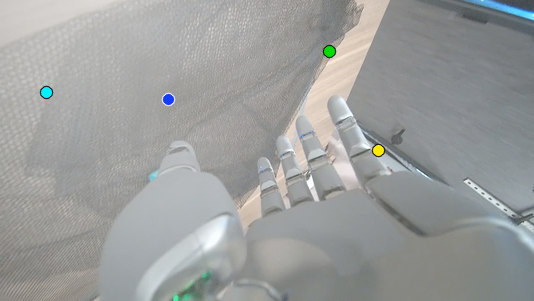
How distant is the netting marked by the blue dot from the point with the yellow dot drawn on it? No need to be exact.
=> 78 inches
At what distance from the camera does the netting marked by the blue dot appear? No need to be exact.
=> 9 inches
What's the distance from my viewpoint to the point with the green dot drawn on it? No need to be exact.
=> 14 inches
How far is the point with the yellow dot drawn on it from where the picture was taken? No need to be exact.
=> 71 inches
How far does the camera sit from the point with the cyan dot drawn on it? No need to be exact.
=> 6 inches
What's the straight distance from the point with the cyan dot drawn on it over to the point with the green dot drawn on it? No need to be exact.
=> 15 inches
